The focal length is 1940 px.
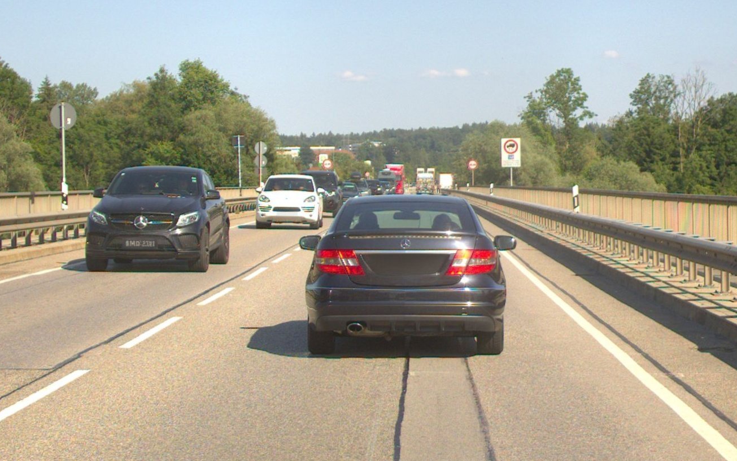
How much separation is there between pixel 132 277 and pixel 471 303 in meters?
14.5

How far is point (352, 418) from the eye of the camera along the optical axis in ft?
40.9

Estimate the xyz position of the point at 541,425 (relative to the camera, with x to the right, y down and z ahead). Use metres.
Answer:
(1.09, 1.21, 12.13)

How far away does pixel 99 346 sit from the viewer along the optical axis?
17.7 m

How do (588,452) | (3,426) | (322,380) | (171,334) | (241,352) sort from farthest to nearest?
(171,334) > (241,352) > (322,380) > (3,426) > (588,452)

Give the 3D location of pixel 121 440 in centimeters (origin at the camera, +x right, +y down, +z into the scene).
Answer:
(-143, 121, 1129)

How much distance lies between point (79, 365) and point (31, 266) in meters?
15.9

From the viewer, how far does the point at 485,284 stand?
609 inches

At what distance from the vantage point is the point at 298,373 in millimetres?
15468

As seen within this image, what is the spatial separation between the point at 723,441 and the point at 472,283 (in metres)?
4.34

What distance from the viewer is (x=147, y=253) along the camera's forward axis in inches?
1237

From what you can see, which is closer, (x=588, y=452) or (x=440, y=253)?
(x=588, y=452)

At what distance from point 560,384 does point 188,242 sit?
1713 centimetres

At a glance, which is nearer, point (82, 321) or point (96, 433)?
point (96, 433)

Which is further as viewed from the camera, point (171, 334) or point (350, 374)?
point (171, 334)

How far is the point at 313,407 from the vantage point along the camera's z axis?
13.2m

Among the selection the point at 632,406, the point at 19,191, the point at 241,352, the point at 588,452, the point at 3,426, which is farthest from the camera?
the point at 19,191

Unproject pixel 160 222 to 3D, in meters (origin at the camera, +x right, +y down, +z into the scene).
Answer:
(-3.35, -0.13, 31.28)

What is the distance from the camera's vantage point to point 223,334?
62.6 feet

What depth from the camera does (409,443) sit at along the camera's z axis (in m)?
11.4

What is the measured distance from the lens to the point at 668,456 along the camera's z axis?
35.4 feet

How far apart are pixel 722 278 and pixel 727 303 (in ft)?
7.58

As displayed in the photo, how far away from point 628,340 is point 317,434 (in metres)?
7.20
